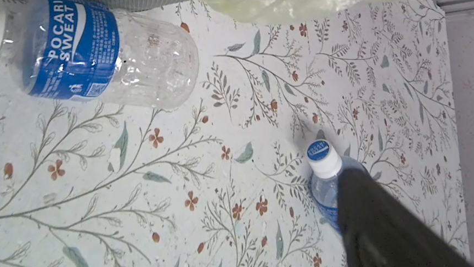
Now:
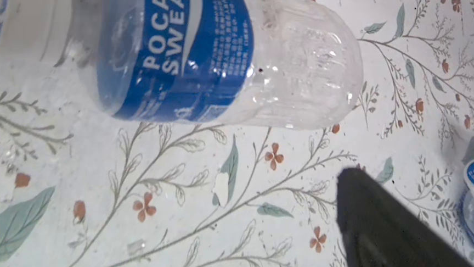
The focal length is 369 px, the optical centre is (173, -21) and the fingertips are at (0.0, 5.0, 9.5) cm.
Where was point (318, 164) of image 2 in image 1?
[191, 144]
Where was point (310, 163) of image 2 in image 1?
[184, 144]
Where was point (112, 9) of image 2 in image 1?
[30, 26]
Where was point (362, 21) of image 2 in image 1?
[225, 42]
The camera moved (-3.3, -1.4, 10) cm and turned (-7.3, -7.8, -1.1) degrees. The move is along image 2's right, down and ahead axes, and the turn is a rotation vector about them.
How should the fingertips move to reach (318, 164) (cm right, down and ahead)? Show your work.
Match in image 1: (191, 144)
Lens distortion: small
With the camera's turn undone = (191, 144) rotated by (7.3, 7.8, 1.1) degrees = (237, 93)
Shift in x = 237 - 318 = -81 px
Pixels from centre = 237 - 173 = 64 px
Depth = (focal length · move right - pixels from centre · move ahead) / shift = (369 · (-3.3) - 64 · 10) / (-81) = (-1217.7 - 640) / (-81) = -1857.7 / (-81) = 22.9 cm
Right of the camera ≈ 9.1 cm
Down from the camera ≈ 10.8 cm
From the fingertips = (right, down, depth) - fingertips = (9.1, 10.8, 22.9) - (0.0, 5.0, 9.5) = (9.1, 5.8, 13.4) cm
Is that point where the fingertips would close? no
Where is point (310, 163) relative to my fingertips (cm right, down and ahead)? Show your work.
Match in image 1: (184, 144)
Lens distortion: small
With the camera's turn undone = (184, 144) rotated by (7.3, 7.8, 1.1) degrees = (231, 93)
Shift in x = 231 - 310 = -79 px
Pixels from centre = 231 - 173 = 58 px
Depth = (focal length · move right - pixels from centre · move ahead) / shift = (369 · (-3.3) - 58 · 10) / (-79) = (-1217.7 - 580) / (-79) = -1797.7 / (-79) = 22.8 cm
Right of the camera ≈ 8.5 cm
Down from the camera ≈ 10.7 cm
From the fingertips = (right, down, depth) - fingertips = (8.5, 10.7, 22.8) - (0.0, 5.0, 9.5) = (8.5, 5.7, 13.3) cm
Is that point where the fingertips would close? no
